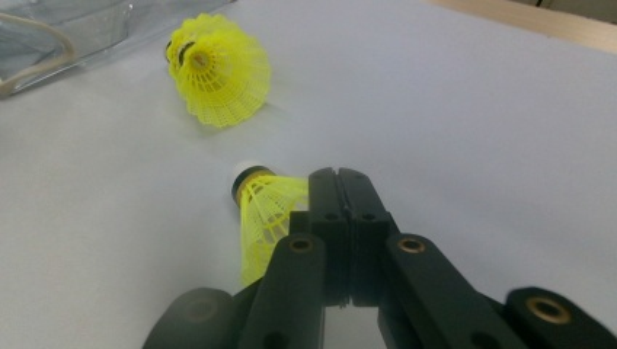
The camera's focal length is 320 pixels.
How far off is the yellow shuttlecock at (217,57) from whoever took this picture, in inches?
9.5 inches
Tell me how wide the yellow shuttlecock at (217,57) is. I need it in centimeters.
6.4 centimeters
